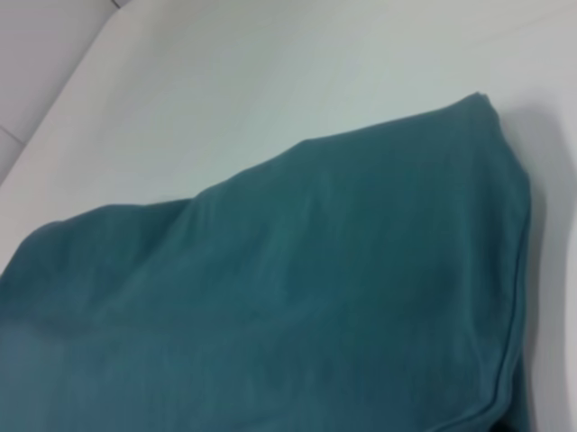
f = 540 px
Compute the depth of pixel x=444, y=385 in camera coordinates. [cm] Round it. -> roughly 22 cm
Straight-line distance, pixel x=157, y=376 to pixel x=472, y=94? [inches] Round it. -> roughly 10 in
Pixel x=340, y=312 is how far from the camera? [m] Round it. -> roughly 0.28 m
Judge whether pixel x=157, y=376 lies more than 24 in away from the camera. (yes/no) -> no
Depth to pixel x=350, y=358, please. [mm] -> roughly 260 mm
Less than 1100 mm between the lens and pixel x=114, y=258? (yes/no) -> yes
